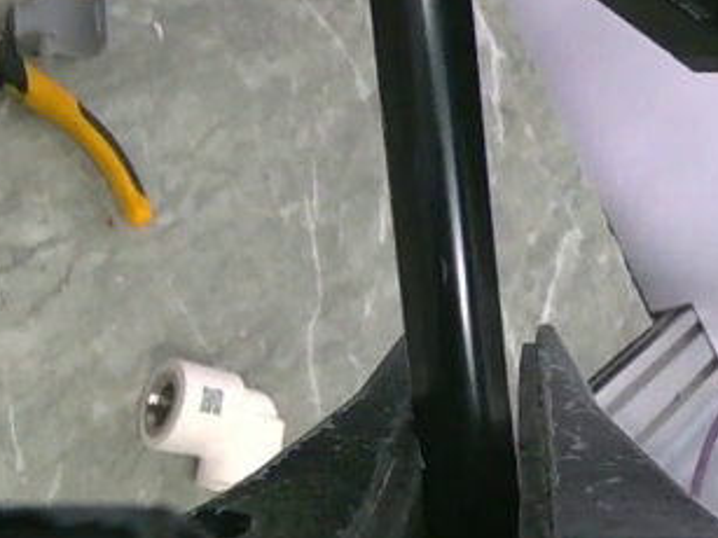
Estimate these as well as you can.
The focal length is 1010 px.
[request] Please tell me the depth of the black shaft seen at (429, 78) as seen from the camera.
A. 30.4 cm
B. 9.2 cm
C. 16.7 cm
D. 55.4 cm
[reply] B. 9.2 cm
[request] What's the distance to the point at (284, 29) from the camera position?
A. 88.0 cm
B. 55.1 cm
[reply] B. 55.1 cm
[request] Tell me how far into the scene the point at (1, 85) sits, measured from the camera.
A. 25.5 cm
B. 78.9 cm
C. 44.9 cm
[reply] C. 44.9 cm
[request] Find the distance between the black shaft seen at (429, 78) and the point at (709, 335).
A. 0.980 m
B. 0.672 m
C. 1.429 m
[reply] B. 0.672 m
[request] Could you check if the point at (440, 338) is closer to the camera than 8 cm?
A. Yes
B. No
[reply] B. No
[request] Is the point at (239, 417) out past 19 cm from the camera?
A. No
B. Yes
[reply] B. Yes
